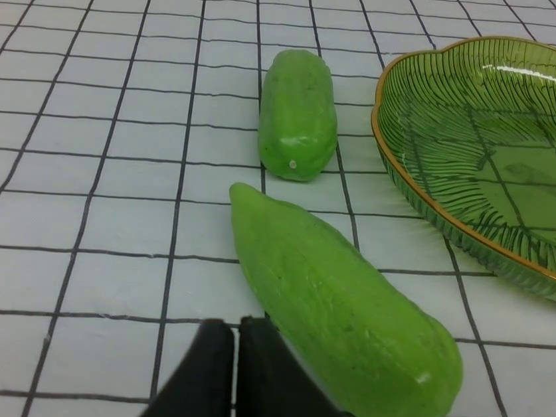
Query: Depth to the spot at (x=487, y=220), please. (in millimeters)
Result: 337mm
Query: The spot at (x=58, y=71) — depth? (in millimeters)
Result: 405mm
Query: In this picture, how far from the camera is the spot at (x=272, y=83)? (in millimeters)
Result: 369mm
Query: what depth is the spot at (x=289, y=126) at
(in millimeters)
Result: 327mm
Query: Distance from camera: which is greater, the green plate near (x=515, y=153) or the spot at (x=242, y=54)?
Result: the spot at (x=242, y=54)
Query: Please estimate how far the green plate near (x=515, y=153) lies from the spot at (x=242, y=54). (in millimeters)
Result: 203mm
